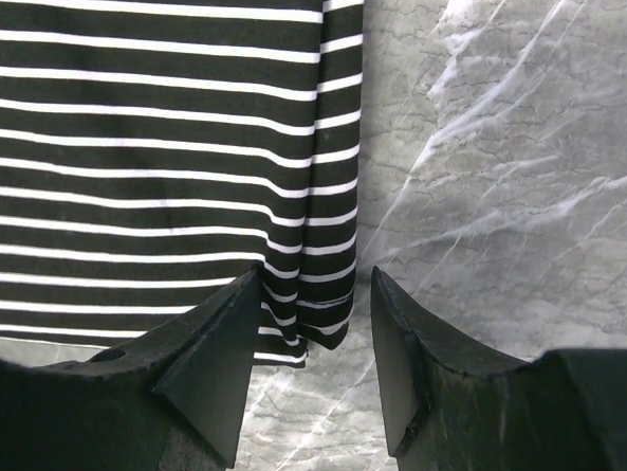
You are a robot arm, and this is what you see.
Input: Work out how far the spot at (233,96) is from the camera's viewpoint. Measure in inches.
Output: Approx. 5.0 in.
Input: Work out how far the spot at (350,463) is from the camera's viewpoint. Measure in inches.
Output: Approx. 7.5 in.
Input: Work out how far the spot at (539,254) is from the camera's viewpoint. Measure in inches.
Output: Approx. 5.5 in.
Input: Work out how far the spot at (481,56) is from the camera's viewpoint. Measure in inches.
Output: Approx. 4.7 in.
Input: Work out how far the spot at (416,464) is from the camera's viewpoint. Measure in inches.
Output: Approx. 3.0 in.
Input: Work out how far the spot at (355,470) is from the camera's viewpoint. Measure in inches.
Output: Approx. 7.5 in.
